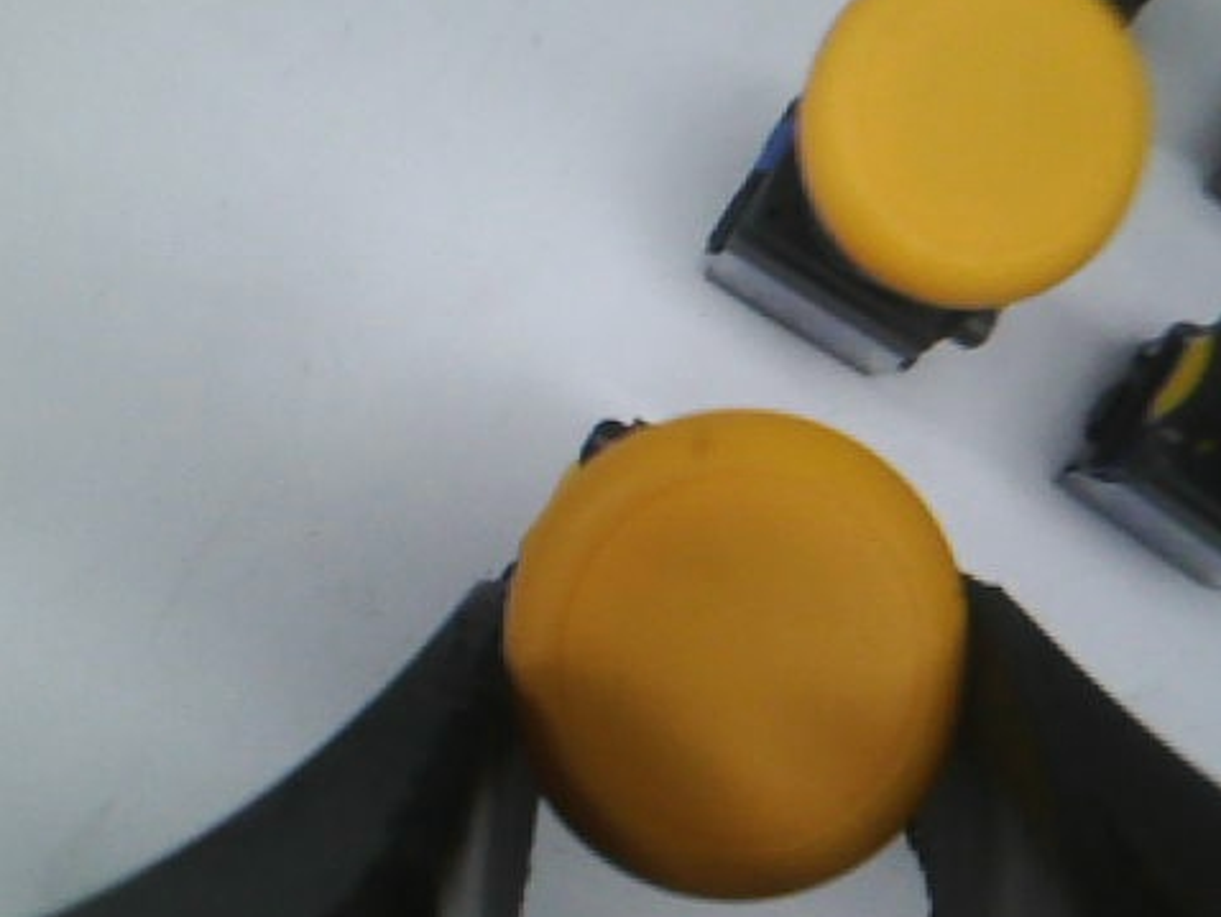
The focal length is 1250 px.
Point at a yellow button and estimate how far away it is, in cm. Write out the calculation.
Position in the image: (736, 616)
Endpoints: (735, 412), (735, 897)
Span in pixels = 897 - 412 = 485 px
Physical span ≈ 4.2 cm
Distance = focal length · physical span / span in pixels = 1250 · 4.2 / 485 = 10.8 cm
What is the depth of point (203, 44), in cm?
19.7
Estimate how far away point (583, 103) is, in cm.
20.5
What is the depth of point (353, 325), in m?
0.197
